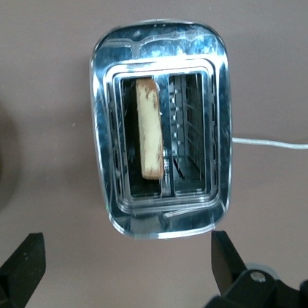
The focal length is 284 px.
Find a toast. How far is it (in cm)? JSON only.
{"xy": [150, 129], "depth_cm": 28.2}
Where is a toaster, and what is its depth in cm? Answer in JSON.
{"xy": [160, 45], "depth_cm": 29.5}
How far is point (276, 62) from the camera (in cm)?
48.4
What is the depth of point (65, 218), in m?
0.53
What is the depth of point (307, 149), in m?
0.52
